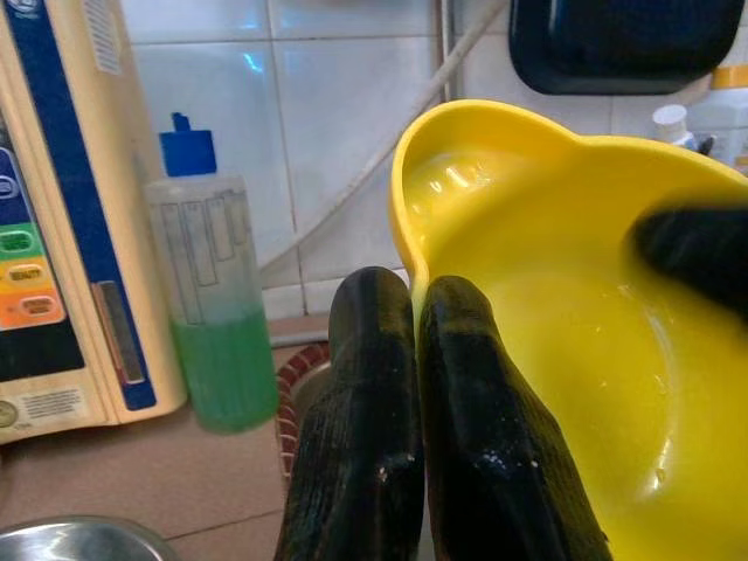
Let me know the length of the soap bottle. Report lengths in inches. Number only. 8
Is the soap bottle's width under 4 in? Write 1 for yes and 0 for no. 1
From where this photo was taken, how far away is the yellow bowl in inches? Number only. 6
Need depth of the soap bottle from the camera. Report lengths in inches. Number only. 11
